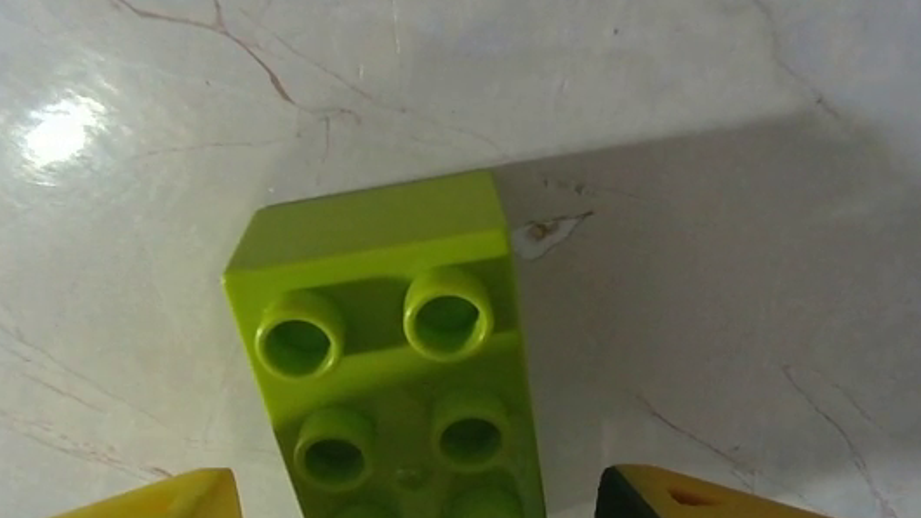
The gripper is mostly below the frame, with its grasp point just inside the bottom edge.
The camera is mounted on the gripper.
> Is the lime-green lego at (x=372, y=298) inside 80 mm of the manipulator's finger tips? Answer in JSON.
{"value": true}
